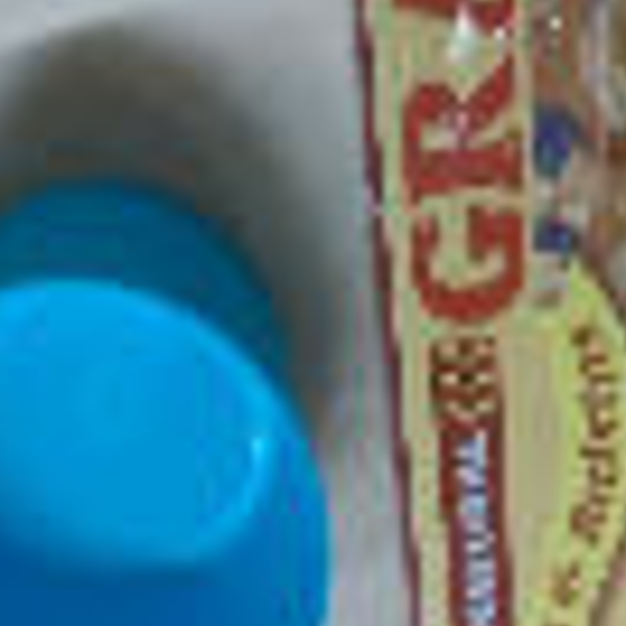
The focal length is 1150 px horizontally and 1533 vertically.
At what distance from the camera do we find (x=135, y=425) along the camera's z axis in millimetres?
310

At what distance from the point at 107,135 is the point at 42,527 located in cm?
9.0

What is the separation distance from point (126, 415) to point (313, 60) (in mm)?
91

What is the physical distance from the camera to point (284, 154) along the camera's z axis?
27.9cm

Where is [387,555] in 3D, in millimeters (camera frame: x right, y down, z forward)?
(22, 53, 344)

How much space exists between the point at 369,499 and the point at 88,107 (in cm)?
12.1

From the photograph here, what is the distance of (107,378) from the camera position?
303 mm

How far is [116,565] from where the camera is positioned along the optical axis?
0.323 m

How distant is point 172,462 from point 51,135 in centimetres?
7.9

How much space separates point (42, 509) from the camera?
1.035ft

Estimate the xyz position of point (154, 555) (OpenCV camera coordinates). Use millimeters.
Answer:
(-44, 50, 324)

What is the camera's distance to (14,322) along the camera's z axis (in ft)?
0.964

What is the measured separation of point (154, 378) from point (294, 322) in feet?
0.127

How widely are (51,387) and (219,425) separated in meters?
0.045

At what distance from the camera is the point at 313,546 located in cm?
29.5

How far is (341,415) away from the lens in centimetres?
31.9

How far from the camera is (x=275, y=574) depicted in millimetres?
306

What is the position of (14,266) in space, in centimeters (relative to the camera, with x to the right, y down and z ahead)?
(-6.6, -0.8, 25.1)
